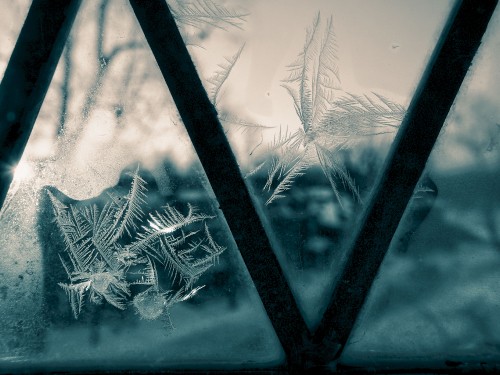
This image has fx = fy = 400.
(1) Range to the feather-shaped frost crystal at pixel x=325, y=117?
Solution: Somewhere near 14.9 centimeters.
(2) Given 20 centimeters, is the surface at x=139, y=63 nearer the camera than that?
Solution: yes
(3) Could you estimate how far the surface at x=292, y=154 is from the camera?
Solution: Roughly 14.9 centimeters.
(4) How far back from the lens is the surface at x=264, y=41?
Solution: Approximately 14.7 centimeters.
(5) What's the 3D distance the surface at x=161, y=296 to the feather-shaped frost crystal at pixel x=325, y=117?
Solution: Approximately 9.3 centimeters.
